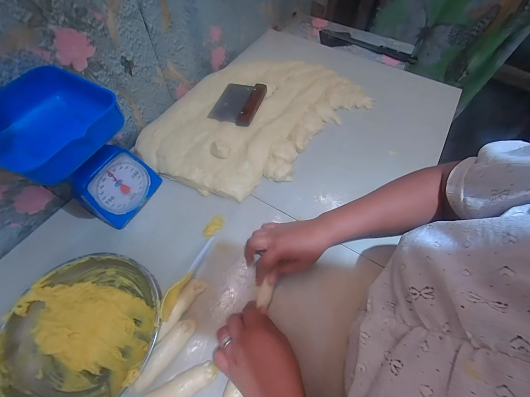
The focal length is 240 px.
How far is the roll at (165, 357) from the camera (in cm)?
33.2
